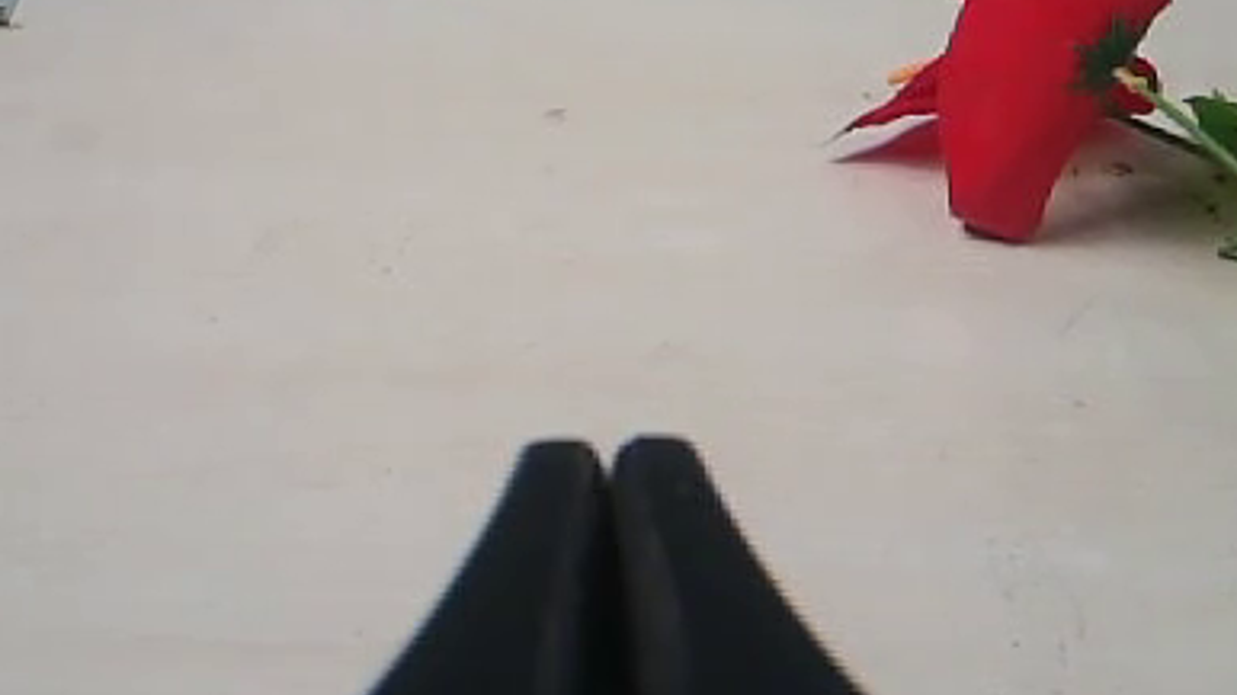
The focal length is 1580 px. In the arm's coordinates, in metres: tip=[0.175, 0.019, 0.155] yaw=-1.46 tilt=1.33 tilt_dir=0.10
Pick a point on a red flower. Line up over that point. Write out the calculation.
Red flower: at (1052, 62)
Going straight down, the gripper lands: below the picture
Offset right in the picture ~ 0.133 m
Offset up in the picture ~ 0.295 m
Picture right, in the arm's axes = (cos(yaw), sin(yaw)) = (cos(-1.46), sin(-1.46)) = (0.111, -0.994)
Picture up, in the arm's axes = (-sin(yaw), cos(yaw)) = (0.994, 0.111)
Move = offset right * picture right + offset up * picture up = 0.133 * (0.111, -0.994) + 0.295 * (0.994, 0.111) = (0.308, -0.099) m
Goal = tip + move = (0.175, 0.019) + (0.308, -0.099) = (0.483, -0.080) m
Length of the move = sqrt(0.308**2 + (-0.099)**2) = 0.324 m
Lined up to begin with (within 0.02 m)? 0.324 >= 0.02, so no
